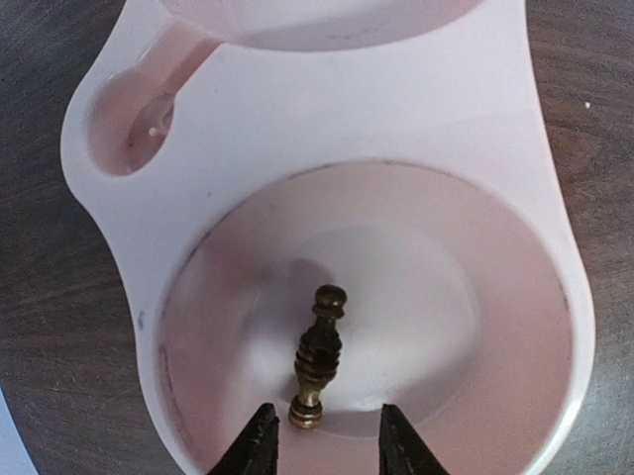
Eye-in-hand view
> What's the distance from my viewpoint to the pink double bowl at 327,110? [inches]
About 3 inches
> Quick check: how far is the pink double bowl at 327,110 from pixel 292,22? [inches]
About 3 inches
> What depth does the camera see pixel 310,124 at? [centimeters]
About 8 centimeters
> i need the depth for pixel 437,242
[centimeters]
About 12 centimeters
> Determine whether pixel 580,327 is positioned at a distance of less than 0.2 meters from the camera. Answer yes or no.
Yes
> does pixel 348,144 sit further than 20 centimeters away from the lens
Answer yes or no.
No
